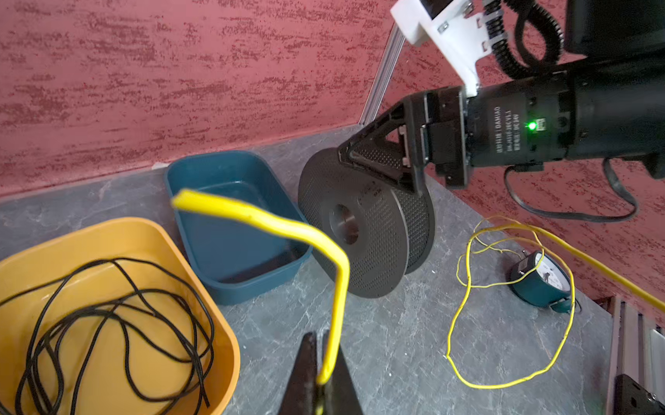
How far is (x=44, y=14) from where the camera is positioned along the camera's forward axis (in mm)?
284

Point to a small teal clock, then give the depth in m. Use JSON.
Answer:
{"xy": [542, 284], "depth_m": 0.476}

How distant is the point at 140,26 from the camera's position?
1.142ft

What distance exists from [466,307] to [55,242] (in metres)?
0.574

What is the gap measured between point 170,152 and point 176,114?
78 mm

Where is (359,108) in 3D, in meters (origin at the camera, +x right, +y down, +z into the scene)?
(0.088, -0.303, 0.847)

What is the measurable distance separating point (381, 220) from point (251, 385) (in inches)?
8.89

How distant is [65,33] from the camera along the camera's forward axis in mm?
304

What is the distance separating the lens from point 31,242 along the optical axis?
322mm

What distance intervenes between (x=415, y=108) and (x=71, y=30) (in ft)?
1.432

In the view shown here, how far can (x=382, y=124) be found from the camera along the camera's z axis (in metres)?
0.198

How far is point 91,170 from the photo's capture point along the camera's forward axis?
0.426m

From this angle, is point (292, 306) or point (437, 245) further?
point (437, 245)

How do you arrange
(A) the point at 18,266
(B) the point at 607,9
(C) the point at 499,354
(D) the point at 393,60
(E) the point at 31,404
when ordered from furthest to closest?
1. (D) the point at 393,60
2. (C) the point at 499,354
3. (A) the point at 18,266
4. (E) the point at 31,404
5. (B) the point at 607,9

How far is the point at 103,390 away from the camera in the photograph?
0.250 meters

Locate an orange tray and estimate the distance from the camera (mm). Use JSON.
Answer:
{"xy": [228, 352], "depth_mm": 261}

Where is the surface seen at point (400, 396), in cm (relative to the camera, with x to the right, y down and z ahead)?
(8.3, 21.7, 33.5)

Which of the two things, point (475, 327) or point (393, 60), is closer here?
point (475, 327)

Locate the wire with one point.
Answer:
(341, 289)

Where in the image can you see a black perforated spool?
(357, 227)

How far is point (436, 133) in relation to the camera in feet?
0.586
